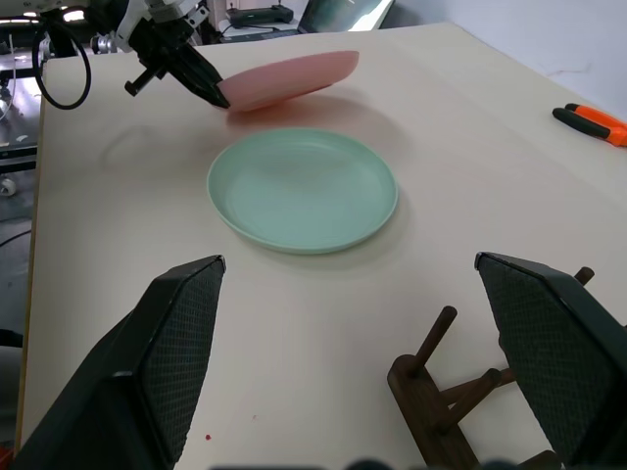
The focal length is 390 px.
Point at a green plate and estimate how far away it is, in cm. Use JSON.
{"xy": [312, 191], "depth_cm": 39.8}
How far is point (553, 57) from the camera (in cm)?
62.4
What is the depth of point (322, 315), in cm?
29.9
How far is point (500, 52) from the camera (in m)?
0.70
